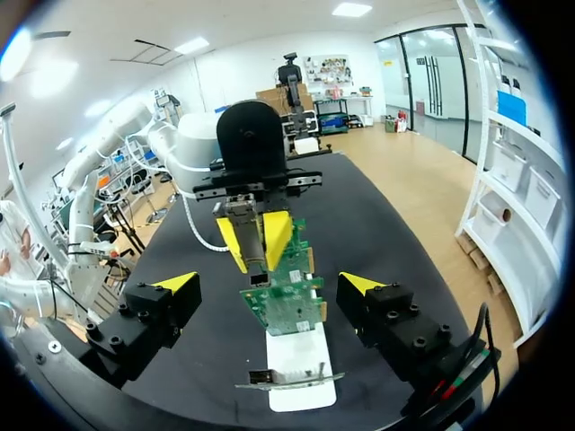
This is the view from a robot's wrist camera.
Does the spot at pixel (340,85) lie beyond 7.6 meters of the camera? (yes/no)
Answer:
no
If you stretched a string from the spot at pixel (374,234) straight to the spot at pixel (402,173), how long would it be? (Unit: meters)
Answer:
2.019 meters or so.
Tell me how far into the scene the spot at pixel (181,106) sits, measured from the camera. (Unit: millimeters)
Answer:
The spot at pixel (181,106) sits about 3429 millimeters away.
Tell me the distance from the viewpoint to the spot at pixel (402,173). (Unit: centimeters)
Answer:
Approximately 183.2 centimeters.
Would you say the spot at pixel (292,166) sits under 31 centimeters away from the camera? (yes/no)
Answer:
no
